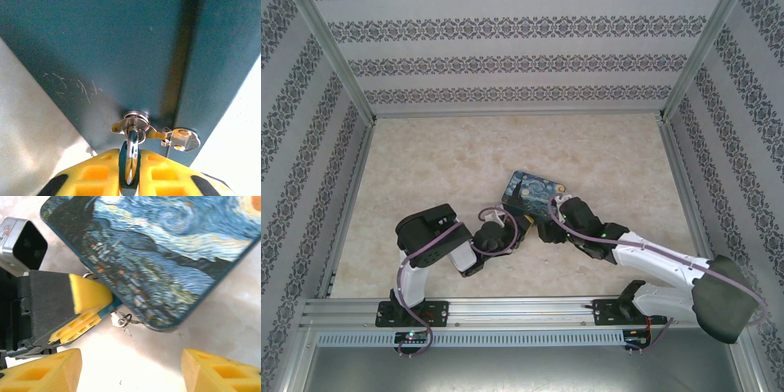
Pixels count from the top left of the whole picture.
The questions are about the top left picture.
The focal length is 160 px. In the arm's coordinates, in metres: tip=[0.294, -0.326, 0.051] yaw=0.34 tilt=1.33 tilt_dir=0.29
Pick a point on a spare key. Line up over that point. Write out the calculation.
Spare key: pixel (131, 157)
Going straight down, the gripper lands at: (67, 145)
Error right in the image ≈ -0.018 m (as if seen from straight overhead; perspective puts the point's pixel right of the landing spot)
Error up in the image ≈ 0.021 m (as if seen from straight overhead; perspective puts the point's pixel below the landing spot)
Image right, in the arm's axes = (cos(yaw), sin(yaw)) = (cos(0.34), sin(0.34)) = (0.943, 0.333)
Image up, in the arm's axes = (-sin(yaw), cos(yaw)) = (-0.333, 0.943)
Move = error right * image right + error up * image up = -0.018 * (0.943, 0.333) + 0.021 * (-0.333, 0.943) = (-0.024, 0.014) m
Goal = tip + move = (0.294, -0.326) + (-0.024, 0.014) = (0.270, -0.312) m
Length of the move = sqrt((-0.024)^2 + 0.014^2) = 0.028 m
Lined up to begin with (within 0.02 m)? 0.028 >= 0.02, so no
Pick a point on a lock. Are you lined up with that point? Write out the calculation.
Lock: pixel (136, 117)
Going straight down, the gripper lands at: (67, 145)
Error right in the image ≈ -0.005 m (as if seen from straight overhead; perspective puts the point's pixel right of the landing spot)
Error up in the image ≈ 0.034 m
Image right, in the arm's axes = (cos(yaw), sin(yaw)) = (cos(0.34), sin(0.34)) = (0.943, 0.333)
Image up, in the arm's axes = (-sin(yaw), cos(yaw)) = (-0.333, 0.943)
Move = error right * image right + error up * image up = -0.005 * (0.943, 0.333) + 0.034 * (-0.333, 0.943) = (-0.016, 0.030) m
Goal = tip + move = (0.294, -0.326) + (-0.016, 0.030) = (0.278, -0.296) m
Length of the move = sqrt((-0.016)^2 + 0.030^2) = 0.034 m
Lined up (within 0.02 m)? 0.034 >= 0.02, so no
